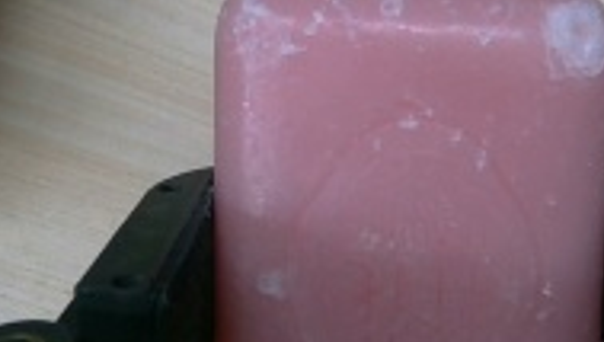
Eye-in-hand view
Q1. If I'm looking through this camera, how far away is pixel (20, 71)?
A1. ~0.179 metres

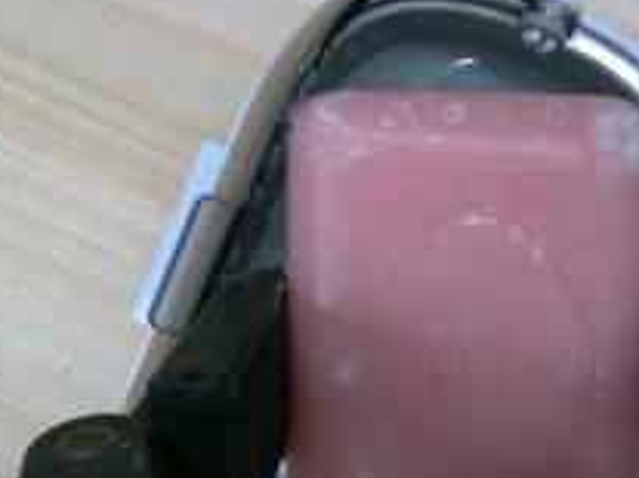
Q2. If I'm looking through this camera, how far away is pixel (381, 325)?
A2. ~0.085 metres

